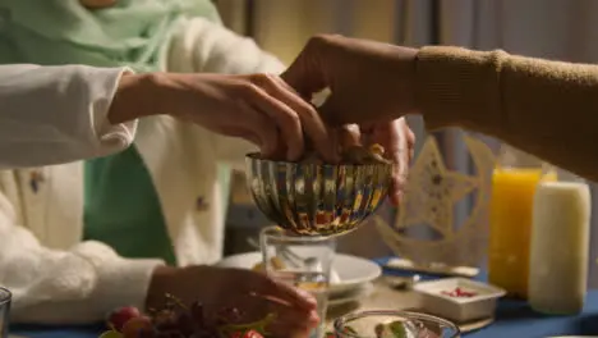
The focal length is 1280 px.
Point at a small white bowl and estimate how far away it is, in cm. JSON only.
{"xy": [459, 304], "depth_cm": 148.5}
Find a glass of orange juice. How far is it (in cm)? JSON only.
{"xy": [513, 218], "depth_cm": 161.5}
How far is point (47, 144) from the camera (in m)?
1.388
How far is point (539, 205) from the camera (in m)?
1.560
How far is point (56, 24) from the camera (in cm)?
179.2
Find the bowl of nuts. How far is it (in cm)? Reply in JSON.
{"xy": [320, 190], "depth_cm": 121.5}
